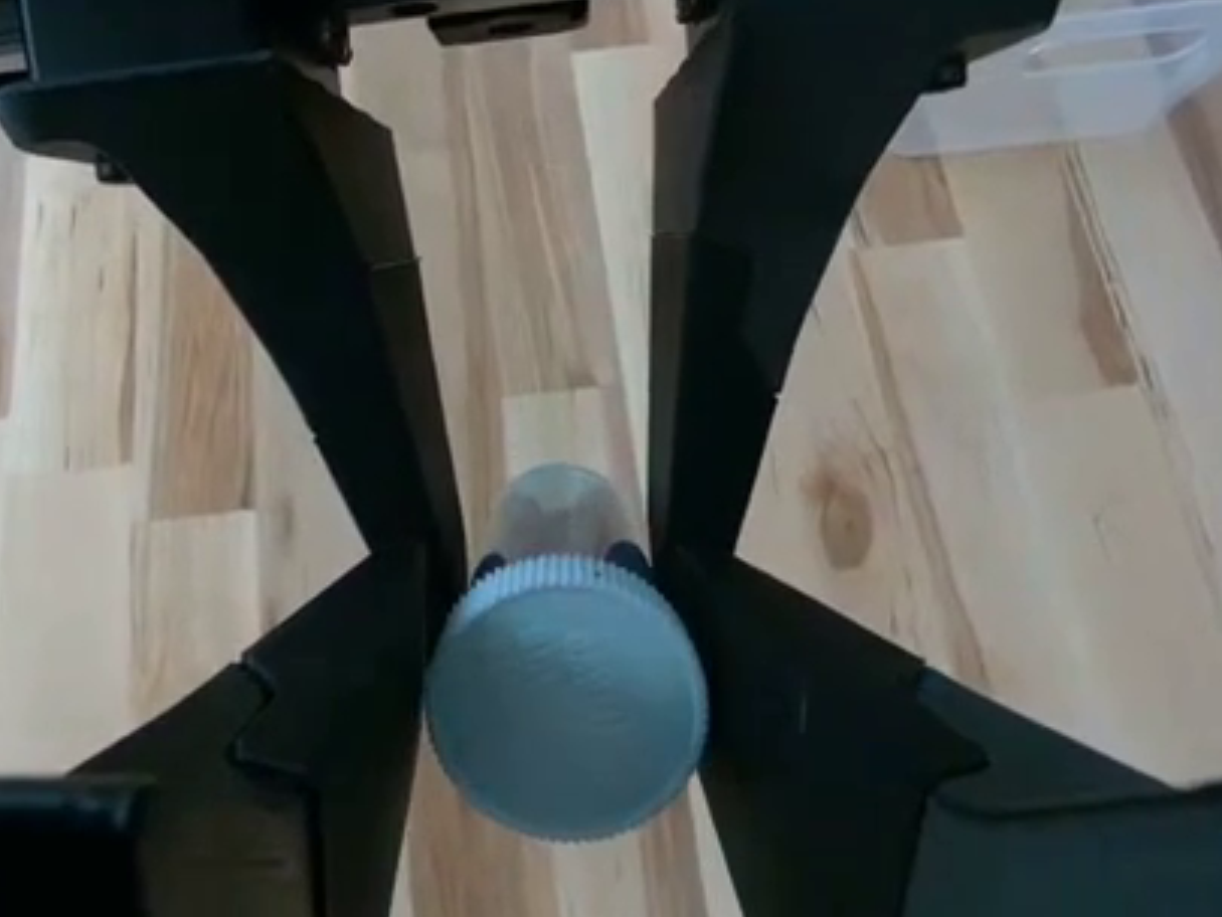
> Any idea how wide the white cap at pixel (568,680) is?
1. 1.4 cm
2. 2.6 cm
2
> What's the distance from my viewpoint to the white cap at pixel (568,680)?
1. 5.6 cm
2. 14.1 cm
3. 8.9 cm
3
